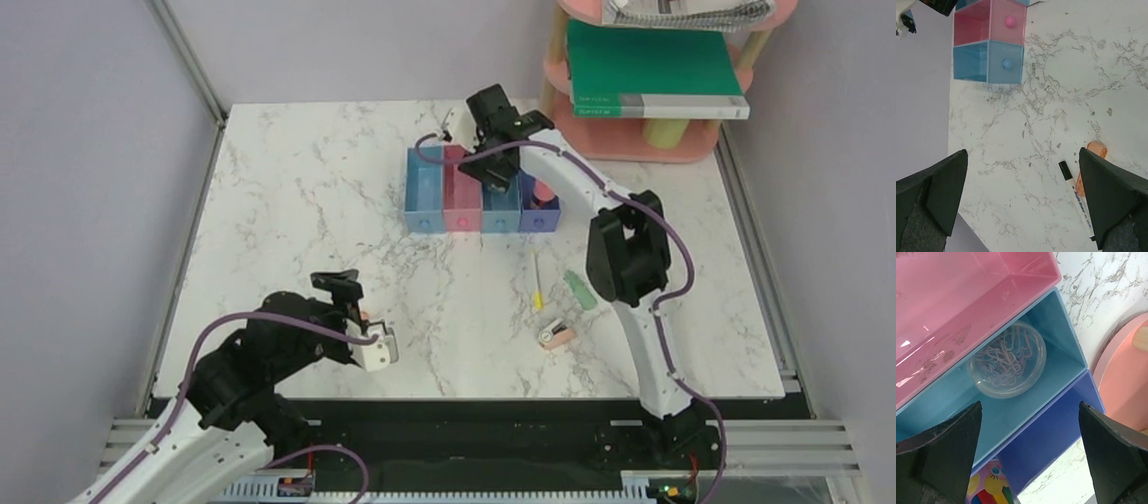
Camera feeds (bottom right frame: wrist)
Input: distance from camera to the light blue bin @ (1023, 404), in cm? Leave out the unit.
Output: 16.9
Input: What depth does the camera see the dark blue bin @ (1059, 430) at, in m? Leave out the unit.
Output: 0.221
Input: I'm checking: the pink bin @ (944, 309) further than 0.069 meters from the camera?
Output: Yes.
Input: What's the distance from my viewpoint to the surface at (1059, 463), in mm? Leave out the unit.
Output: 352
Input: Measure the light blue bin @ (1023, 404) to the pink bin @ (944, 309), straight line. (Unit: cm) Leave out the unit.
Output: 9.7
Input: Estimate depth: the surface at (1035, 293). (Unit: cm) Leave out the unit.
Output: 11.8
